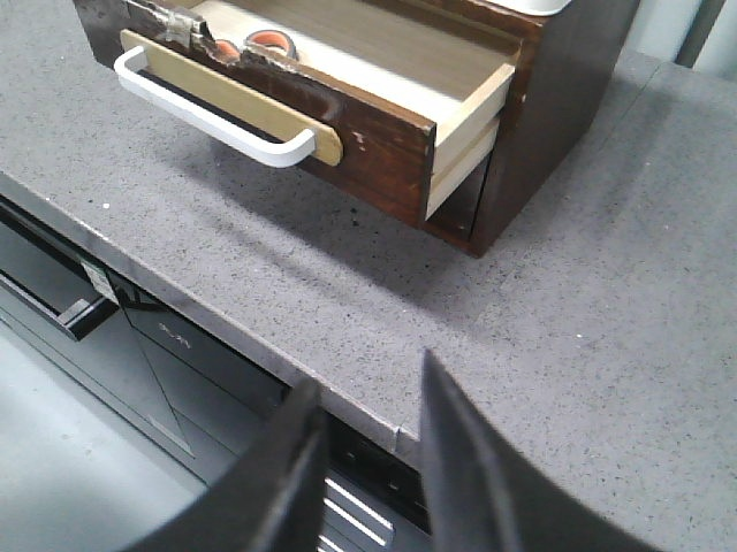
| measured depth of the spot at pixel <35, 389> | 133.0 centimeters. |
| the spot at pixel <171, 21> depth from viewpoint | 36.8 centimeters. |
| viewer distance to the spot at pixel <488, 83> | 35.4 centimeters. |
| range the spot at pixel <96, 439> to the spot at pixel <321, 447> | 132.8 centimeters. |
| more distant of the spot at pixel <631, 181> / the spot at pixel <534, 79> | The spot at pixel <631, 181>. |
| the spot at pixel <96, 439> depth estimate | 125.9 centimeters. |
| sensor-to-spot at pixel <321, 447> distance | 11.8 centimeters. |
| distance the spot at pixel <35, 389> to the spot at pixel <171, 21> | 124.2 centimeters. |
